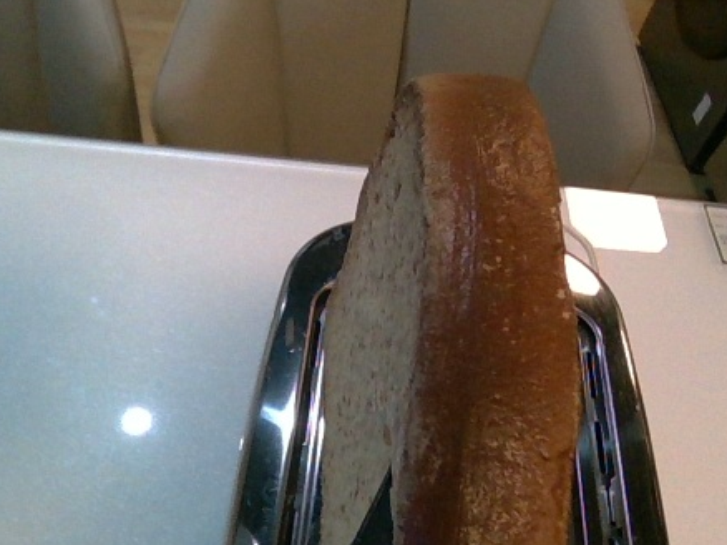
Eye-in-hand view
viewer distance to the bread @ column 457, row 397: 66mm
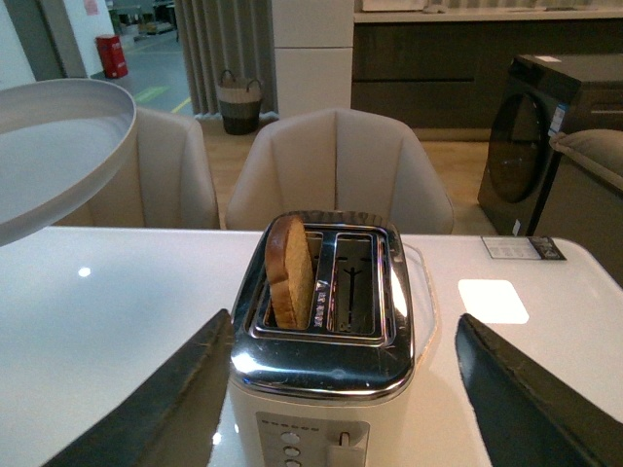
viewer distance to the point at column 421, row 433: 429mm
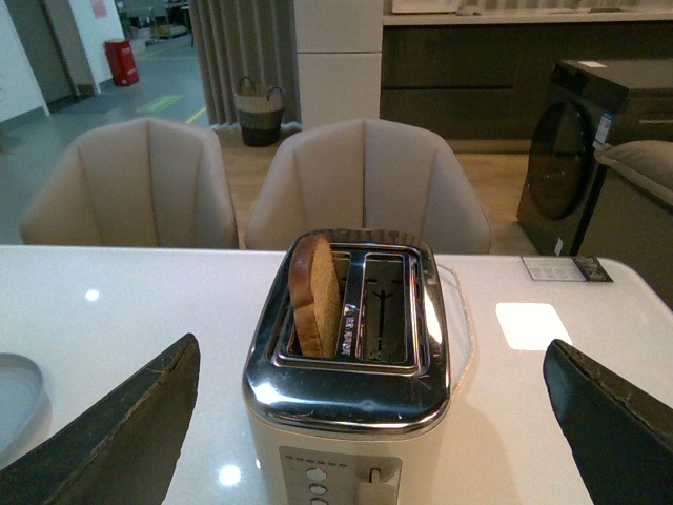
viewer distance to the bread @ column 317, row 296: 343mm
